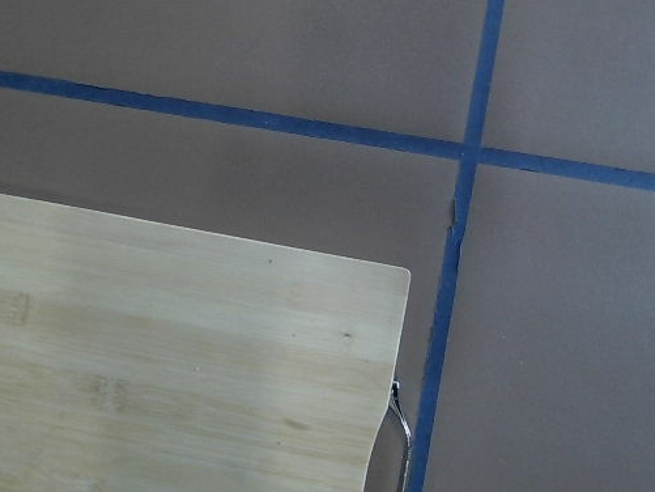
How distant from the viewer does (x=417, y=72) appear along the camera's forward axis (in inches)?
14.53

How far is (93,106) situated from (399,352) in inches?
9.35

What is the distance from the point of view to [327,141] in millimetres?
367

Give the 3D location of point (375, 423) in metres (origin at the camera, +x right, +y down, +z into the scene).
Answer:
(0.028, 0.103, 0.350)

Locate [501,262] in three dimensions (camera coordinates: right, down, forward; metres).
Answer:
(0.104, 0.010, 0.366)

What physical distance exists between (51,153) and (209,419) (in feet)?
0.610

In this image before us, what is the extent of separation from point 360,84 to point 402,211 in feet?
0.265

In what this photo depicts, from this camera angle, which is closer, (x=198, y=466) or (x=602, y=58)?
(x=198, y=466)

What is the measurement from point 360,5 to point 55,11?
18.6 centimetres

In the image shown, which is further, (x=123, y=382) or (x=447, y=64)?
(x=447, y=64)

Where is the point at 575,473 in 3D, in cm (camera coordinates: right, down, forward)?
(14.8, 13.5, 36.2)

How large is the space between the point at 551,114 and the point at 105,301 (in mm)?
287

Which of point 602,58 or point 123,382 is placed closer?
point 123,382

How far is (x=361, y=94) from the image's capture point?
0.368 m

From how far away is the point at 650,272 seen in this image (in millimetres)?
367

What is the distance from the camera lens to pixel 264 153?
1.200 ft

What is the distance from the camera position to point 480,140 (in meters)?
0.368

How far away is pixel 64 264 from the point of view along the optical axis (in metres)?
0.348

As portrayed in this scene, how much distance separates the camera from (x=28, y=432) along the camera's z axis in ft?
1.128

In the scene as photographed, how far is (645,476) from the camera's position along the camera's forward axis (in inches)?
14.27

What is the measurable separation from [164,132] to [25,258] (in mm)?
109
